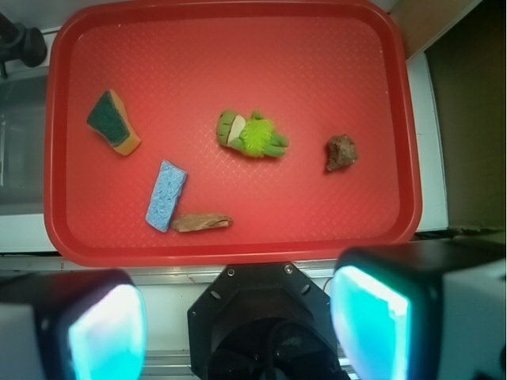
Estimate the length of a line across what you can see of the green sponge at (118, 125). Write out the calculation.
Real size ≈ 5.7 cm
Opposite edges: (96, 103), (138, 145)
Apparent size = √((138 − 96)² + (145 − 103)²) = 59 px
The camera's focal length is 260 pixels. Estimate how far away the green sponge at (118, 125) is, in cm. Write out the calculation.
Distance from the camera = focal length × real size ÷ apparent size = 260 × 5.7 ÷ 59 = 25.1 cm
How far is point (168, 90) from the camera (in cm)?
28.7
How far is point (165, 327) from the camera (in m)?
0.272
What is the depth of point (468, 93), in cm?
25.1
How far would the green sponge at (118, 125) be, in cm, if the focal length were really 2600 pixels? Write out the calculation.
Distance from the camera = focal length × real size ÷ apparent size = 2600 × 5.7 ÷ 59 = 251.2 cm
